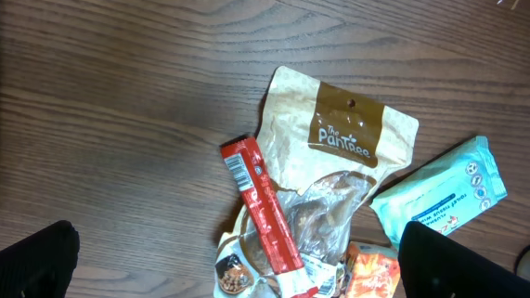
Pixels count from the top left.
If a tool must reach the teal pack @ (454, 187) from the side not facing the red stick pack @ (242, 154), is that right or left, from the camera's view? right
If the red stick pack @ (242, 154) is tapped gently on its left side as the camera sees it, so it shifts a bit, are the teal pack @ (454, 187) and the red stick pack @ (242, 154) further apart or closer together afterwards? closer together
Does the orange carton @ (372, 279) appear somewhere other than right of the photo's centre? no
